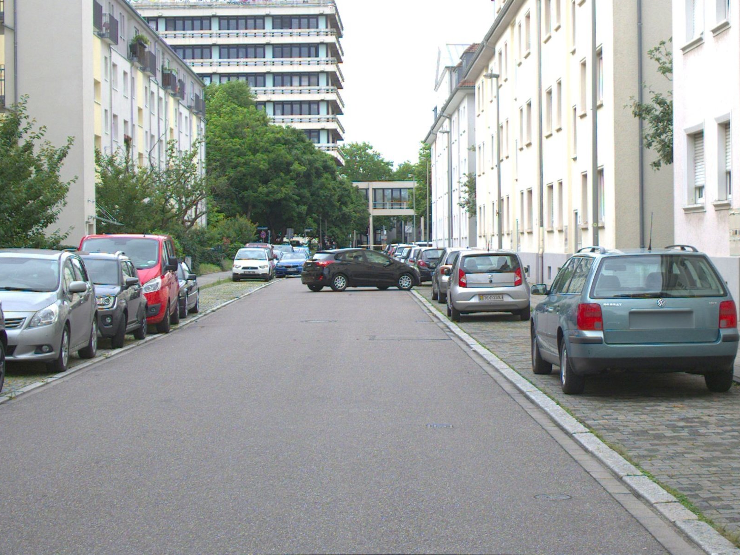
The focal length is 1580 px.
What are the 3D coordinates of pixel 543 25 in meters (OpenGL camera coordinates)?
(6.16, 8.91, -56.31)

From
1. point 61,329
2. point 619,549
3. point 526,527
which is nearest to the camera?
point 619,549

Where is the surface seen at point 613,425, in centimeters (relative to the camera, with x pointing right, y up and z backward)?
(205, -124, -1336)

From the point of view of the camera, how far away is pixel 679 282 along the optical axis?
51.7ft

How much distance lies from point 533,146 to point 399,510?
1975 inches

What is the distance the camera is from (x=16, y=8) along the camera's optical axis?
193 feet

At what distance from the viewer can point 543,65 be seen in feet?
181

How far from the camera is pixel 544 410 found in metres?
14.9

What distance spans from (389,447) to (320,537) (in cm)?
371

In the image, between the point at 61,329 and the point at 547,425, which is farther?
the point at 61,329

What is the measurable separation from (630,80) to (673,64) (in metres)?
1.11

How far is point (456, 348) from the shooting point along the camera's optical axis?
24.1 meters

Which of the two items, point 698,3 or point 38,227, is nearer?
point 698,3

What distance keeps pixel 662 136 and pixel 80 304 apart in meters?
20.5

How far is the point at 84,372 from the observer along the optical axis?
21.0 m

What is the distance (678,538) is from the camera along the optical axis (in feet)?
27.8

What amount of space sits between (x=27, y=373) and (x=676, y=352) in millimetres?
9260

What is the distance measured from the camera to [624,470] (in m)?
10.9

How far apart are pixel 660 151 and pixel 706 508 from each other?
29.6 metres

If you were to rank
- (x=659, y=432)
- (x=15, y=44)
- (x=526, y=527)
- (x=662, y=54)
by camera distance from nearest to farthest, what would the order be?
(x=526, y=527) < (x=659, y=432) < (x=662, y=54) < (x=15, y=44)

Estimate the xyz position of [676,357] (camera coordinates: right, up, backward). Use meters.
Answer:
(2.94, -0.76, -15.16)

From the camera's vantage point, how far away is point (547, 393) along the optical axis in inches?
641

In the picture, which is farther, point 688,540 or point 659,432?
point 659,432
